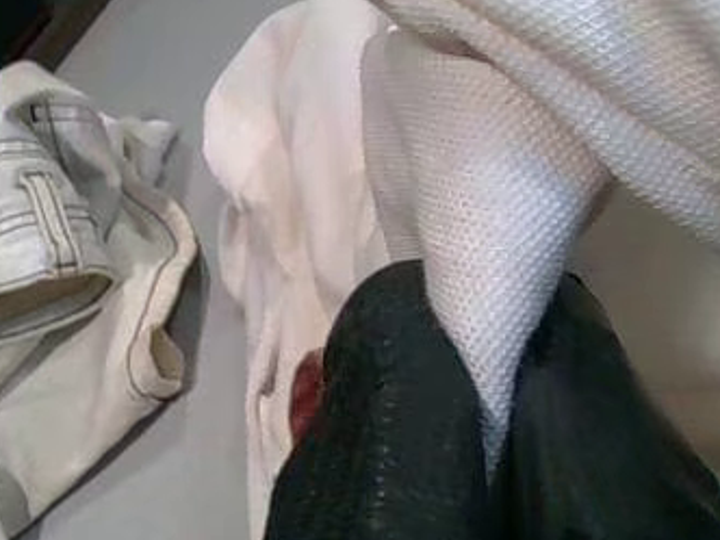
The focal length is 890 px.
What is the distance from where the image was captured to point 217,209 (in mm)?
443

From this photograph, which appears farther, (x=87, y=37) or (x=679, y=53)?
(x=87, y=37)

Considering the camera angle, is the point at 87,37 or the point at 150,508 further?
the point at 87,37

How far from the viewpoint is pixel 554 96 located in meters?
0.067

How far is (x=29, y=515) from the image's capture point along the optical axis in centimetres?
38.0

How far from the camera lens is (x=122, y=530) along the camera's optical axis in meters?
0.345

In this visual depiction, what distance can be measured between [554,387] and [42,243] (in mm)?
337

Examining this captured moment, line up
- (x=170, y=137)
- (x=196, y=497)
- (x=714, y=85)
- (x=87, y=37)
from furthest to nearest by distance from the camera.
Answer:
(x=87, y=37) > (x=170, y=137) > (x=196, y=497) > (x=714, y=85)

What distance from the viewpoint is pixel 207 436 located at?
1.131 ft

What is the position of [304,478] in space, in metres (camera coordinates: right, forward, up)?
(-0.004, 0.064, -0.015)

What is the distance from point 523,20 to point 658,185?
0.054 feet

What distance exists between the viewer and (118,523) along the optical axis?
348 millimetres

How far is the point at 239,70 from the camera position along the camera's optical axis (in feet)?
1.221

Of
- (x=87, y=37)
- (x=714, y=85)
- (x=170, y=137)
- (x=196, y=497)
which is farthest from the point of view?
(x=87, y=37)

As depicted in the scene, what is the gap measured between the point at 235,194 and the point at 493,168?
0.283m

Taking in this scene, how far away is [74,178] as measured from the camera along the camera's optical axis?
43.1 cm

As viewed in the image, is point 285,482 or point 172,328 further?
point 172,328

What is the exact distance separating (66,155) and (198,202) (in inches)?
2.75

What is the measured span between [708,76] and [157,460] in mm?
325

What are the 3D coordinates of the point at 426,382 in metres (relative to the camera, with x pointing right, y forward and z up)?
(0.005, 0.064, -0.008)

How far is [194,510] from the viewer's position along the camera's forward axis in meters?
0.325

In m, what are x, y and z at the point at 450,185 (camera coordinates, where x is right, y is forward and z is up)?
(0.008, 0.073, 0.007)
